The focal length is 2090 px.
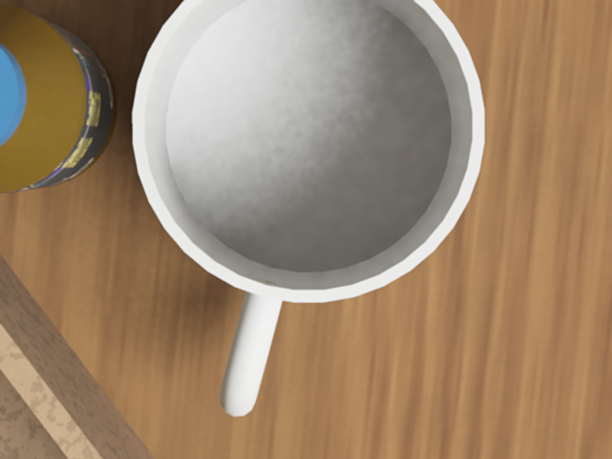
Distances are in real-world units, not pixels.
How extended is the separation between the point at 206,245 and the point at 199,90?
0.227 feet

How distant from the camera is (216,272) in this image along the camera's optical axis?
53.9 cm

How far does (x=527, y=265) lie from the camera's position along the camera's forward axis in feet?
2.05

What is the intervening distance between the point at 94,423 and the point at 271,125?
0.11 metres

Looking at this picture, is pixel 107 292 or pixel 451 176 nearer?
pixel 451 176

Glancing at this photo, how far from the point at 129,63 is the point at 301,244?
0.07 m

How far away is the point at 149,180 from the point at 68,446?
75 mm

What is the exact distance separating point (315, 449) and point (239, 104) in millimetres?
106

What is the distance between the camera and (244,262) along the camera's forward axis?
596mm

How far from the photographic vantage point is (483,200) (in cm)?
62.4

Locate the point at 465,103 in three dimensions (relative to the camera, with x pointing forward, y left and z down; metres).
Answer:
(0.556, -0.042, -0.033)

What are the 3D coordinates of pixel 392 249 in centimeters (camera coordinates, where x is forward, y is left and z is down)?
(60.3, -2.5, 0.6)

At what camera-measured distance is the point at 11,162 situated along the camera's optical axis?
0.51 metres

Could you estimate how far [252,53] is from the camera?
2.028 feet

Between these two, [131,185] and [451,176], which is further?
[131,185]

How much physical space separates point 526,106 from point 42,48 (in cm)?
17.2

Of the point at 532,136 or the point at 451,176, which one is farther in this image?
the point at 532,136

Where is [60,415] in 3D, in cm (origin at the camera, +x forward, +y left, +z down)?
(55.1, 6.5, 4.9)

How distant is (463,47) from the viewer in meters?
0.54

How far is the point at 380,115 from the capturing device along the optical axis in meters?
0.62

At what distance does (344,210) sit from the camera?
0.62 metres
